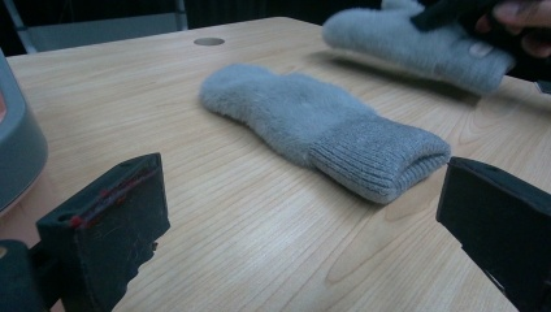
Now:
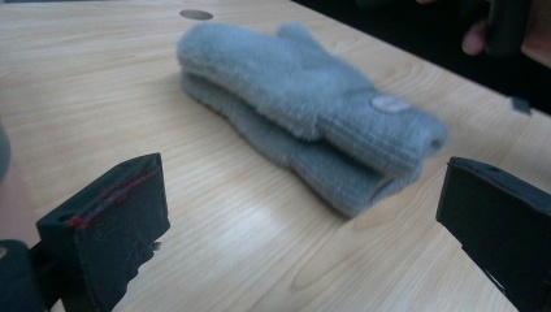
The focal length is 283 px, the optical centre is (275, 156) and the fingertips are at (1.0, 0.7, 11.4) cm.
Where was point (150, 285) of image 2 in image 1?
[181, 286]
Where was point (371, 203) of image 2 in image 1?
[400, 192]
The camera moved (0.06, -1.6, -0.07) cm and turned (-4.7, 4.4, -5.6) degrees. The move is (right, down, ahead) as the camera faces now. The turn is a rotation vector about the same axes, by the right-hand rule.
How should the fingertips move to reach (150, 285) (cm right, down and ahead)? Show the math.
In image 1: (181, 286)
Lens distortion: small
Corrected for the turn = (181, 286) rotated by (4.7, -4.4, 5.6) degrees = (148, 252)
Shift in y = 252 - 285 = -33 px
Pixels from centre = 252 - 156 = 96 px
Depth = (focal length * move down - pixels from centre * move ahead) / shift = (283 * (-1.6) - 96 * (-0.07)) / (-33) = (-452.8 - (-6.72)) / (-33) = -446.08 / (-33) = 13.5 cm
Right of the camera = (x - centre x) * depth / focal length = (150 - 275) * 13.5 / 283 = -6.0 cm
Down from the camera = (y - centre y) * depth / focal length = (285 - 156) * 13.5 / 283 = 6.2 cm
From the fingertips = (right, down, depth) - fingertips = (-6.0, 6.2, 13.5) - (1.0, 0.7, 11.4) = (-7.0, 5.5, 2.1) cm
Between the fingers? no
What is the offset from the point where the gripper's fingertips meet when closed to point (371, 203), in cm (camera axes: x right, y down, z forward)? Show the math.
In image 1: (400, 192)
Lens distortion: small
Corrected for the turn = (400, 192) rotated by (4.7, -4.4, 5.6) degrees = (371, 178)
Shift in y = 178 - 203 = -25 px
Pixels from centre = 178 - 156 = 22 px
Depth = (focal length * move down - pixels from centre * move ahead) / shift = (283 * (-1.6) - 22 * (-0.07)) / (-25) = (-452.8 - (-1.54)) / (-25) = -451.26 / (-25) = 18.1 cm
Right of the camera = (x - centre x) * depth / focal length = (371 - 275) * 18.1 / 283 = 6.1 cm
Down from the camera = (y - centre y) * depth / focal length = (203 - 156) * 18.1 / 283 = 3.0 cm
From the fingertips = (right, down, depth) - fingertips = (6.1, 3.0, 18.1) - (1.0, 0.7, 11.4) = (5.1, 2.3, 6.7) cm
Between the fingers? no
